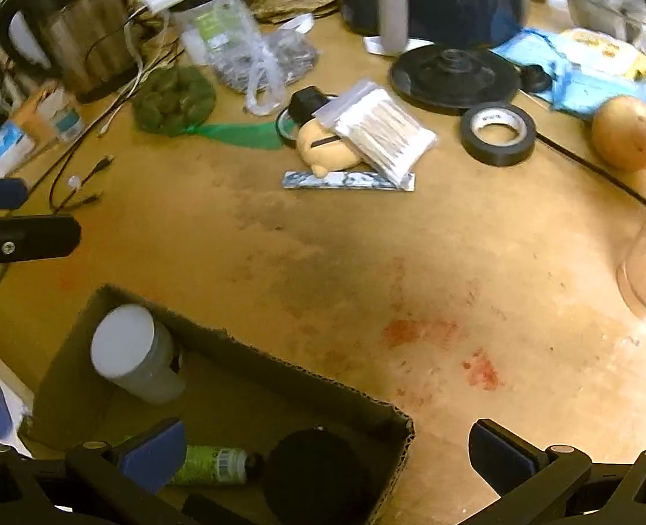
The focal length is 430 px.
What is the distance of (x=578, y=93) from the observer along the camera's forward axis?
381 mm

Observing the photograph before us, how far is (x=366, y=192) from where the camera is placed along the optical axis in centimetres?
38.8

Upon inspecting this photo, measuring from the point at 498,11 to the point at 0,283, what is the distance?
70.7 cm

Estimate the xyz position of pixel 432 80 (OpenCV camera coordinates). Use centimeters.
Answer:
(11.9, -20.5, 44.4)

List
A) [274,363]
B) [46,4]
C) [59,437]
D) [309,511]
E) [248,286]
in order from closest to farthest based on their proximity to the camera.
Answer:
[309,511] < [274,363] < [59,437] < [248,286] < [46,4]

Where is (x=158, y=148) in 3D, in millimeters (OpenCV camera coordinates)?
(-202, -145, 499)

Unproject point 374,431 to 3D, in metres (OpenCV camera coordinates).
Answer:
(0.030, 0.098, 0.239)

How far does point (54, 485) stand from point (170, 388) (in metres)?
0.233

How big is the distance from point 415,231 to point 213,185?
210mm

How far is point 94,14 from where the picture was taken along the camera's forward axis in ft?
1.818

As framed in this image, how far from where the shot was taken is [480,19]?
462mm

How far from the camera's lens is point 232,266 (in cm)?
36.8

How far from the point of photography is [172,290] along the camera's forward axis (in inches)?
14.42

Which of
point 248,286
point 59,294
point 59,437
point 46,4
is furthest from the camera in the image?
point 46,4

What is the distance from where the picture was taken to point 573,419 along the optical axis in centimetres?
24.2

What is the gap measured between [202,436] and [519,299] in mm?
252

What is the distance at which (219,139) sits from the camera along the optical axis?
47.7cm

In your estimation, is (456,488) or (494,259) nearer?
(456,488)

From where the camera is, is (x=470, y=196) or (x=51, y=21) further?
(x=51, y=21)

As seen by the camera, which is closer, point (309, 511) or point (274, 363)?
point (309, 511)

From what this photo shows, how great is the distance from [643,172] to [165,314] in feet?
1.468

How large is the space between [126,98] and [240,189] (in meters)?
0.351

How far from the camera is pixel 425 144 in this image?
37.4 centimetres
